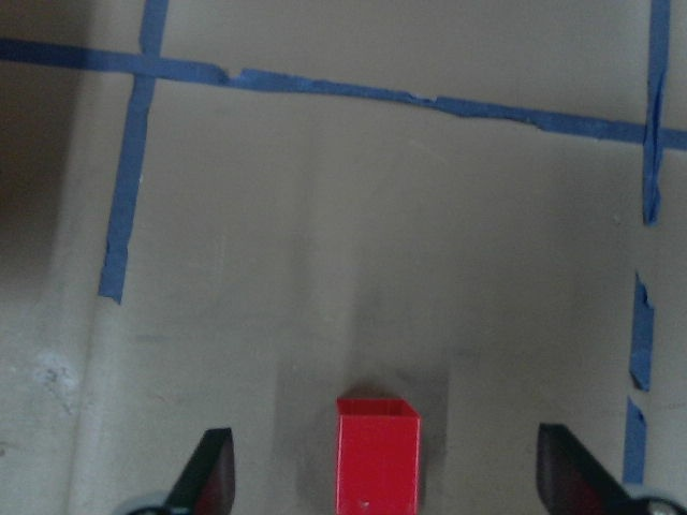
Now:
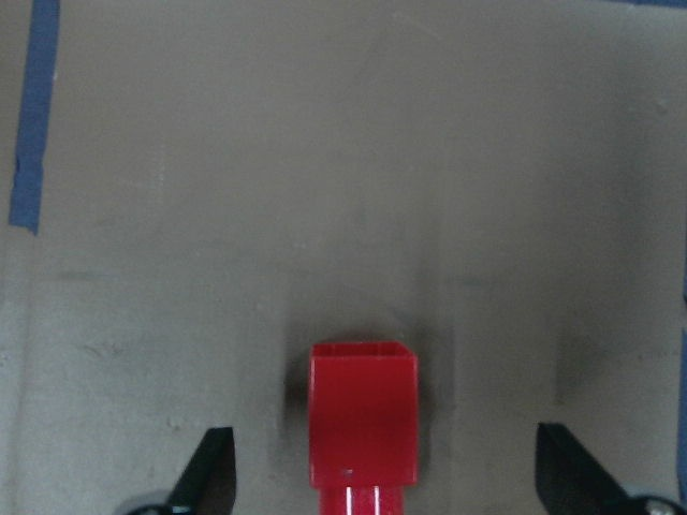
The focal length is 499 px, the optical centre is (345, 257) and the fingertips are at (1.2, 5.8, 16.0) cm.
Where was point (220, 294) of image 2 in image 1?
[264, 356]
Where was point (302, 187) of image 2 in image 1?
[332, 272]
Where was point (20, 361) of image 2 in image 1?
[103, 405]
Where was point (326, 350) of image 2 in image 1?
[347, 405]
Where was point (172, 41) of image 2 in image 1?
[234, 151]
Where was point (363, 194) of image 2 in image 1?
[379, 280]
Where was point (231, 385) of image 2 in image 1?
[269, 429]
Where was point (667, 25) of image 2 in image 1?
[623, 153]
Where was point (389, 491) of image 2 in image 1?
out of view
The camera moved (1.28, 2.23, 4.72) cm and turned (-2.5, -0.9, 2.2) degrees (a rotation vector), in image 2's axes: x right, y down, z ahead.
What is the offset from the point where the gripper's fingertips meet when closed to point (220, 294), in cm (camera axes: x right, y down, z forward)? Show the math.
Same point in image 1: (264, 356)
Lens distortion: small
With the camera's turn undone = (264, 356) rotated by (2.5, 0.9, -2.2) degrees = (276, 336)
Parallax in x = 276 - 220 = 56 px
Pixels from centre = 276 - 345 = -69 px
Depth = (focal length * move right - pixels from centre * move ahead) / parallax = (499 * 1.28 - (-69) * 4.72) / 56 = (638.72 - (-325.68)) / 56 = 964.4 / 56 = 17.2 cm
Right of the camera = (x - centre x) * depth / focal length = (220 - 345) * 17.2 / 499 = -4.3 cm
Down from the camera = (y - centre y) * depth / focal length = (294 - 257) * 17.2 / 499 = 1.3 cm
Offset = (right, down, depth) - fingertips = (-4.3, 1.3, 17.2) - (1.2, 5.8, 16.0) = (-5.5, -4.5, 1.2) cm
If I closed now, would that point be between the fingertips? no
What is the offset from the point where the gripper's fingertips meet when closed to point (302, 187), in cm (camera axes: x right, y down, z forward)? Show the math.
Same point in image 1: (332, 272)
Lens distortion: small
With the camera's turn undone = (332, 272) rotated by (2.5, 0.9, -2.2) degrees = (340, 251)
Parallax in y = 251 - 187 = 64 px
Pixels from centre = 251 - 257 = -6 px
Depth = (focal length * move down - pixels from centre * move ahead) / parallax = (499 * 2.23 - (-6) * 4.72) / 64 = (1112.77 - (-28.32)) / 64 = 1141.09 / 64 = 17.8 cm
Right of the camera = (x - centre x) * depth / focal length = (302 - 345) * 17.8 / 499 = -1.5 cm
Down from the camera = (y - centre y) * depth / focal length = (187 - 257) * 17.8 / 499 = -2.5 cm
Offset = (right, down, depth) - fingertips = (-1.5, -2.5, 17.8) - (1.2, 5.8, 16.0) = (-2.7, -8.3, 1.8) cm
If I closed now, would that point be between the fingertips? no
